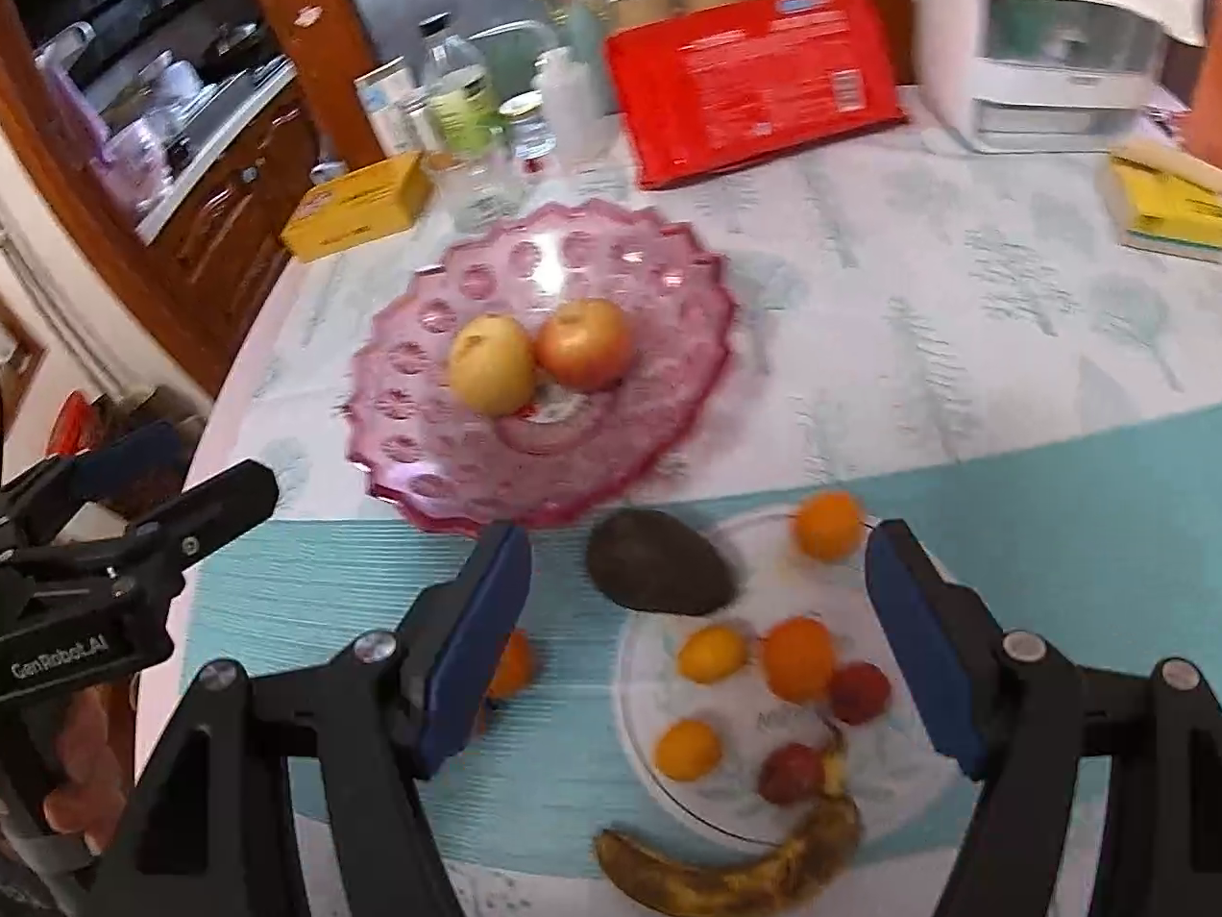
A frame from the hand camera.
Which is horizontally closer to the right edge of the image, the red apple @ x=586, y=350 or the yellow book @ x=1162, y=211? the yellow book
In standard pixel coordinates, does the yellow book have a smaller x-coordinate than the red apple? no
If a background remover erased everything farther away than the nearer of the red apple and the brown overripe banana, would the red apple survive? no
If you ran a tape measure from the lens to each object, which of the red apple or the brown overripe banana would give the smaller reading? the brown overripe banana
